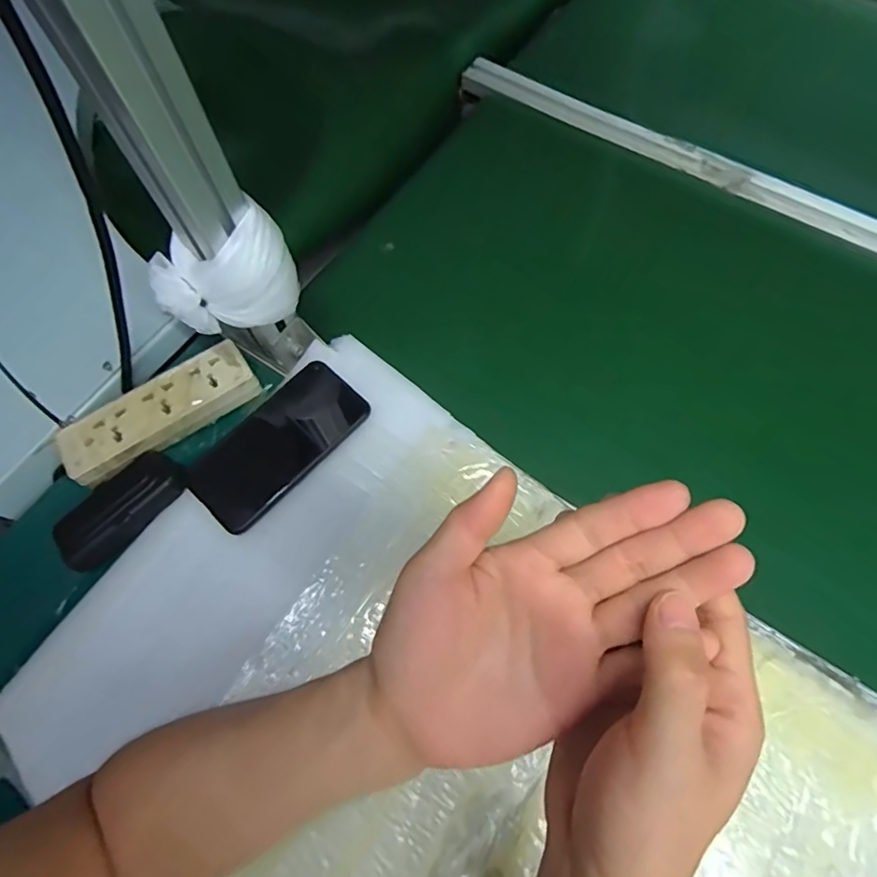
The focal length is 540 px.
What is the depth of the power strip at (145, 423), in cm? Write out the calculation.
Opposite edges: (61, 465), (248, 364)
Physical size ≈ 18.8 cm
Apparent size = √((248 - 61)² + (465 - 364)²) = 213 px
Depth = focal length · physical size / apparent size = 540 · 18.8 / 213 = 47.7 cm
